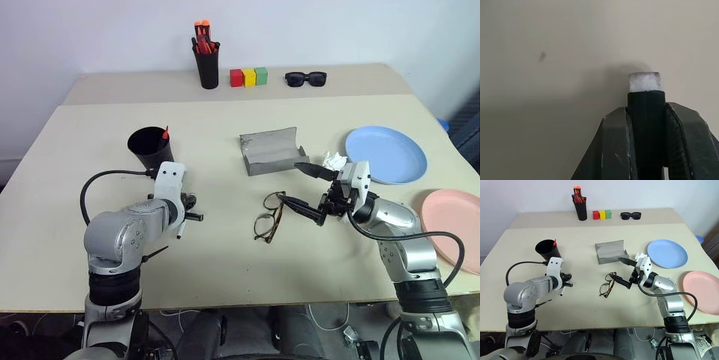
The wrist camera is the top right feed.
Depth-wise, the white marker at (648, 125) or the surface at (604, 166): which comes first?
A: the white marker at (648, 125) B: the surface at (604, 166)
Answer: B
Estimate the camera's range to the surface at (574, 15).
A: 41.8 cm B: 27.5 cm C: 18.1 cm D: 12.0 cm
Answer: D
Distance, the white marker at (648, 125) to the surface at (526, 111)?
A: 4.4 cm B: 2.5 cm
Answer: A
